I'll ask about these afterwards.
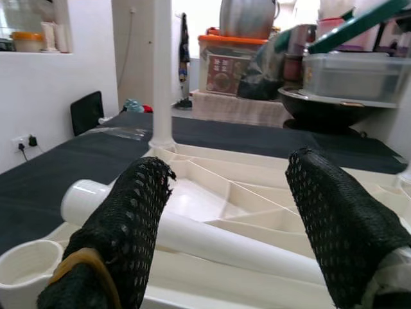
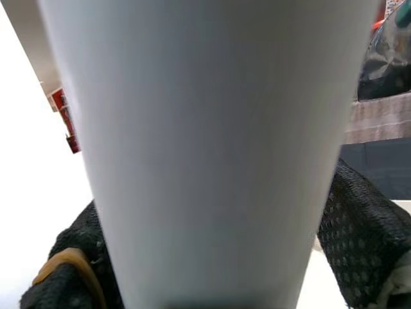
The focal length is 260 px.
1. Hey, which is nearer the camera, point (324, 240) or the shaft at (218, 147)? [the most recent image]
the shaft at (218, 147)
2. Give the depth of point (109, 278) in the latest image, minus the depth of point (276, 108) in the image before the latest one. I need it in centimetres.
-106.8 cm
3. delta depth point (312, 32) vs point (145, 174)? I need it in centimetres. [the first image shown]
roughly 104.0 cm
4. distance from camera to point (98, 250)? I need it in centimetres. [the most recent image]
roughly 6.0 cm
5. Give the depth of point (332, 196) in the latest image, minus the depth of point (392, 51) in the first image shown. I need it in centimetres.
-72.3 cm
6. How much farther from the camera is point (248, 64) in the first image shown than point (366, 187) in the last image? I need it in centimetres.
104.0 cm
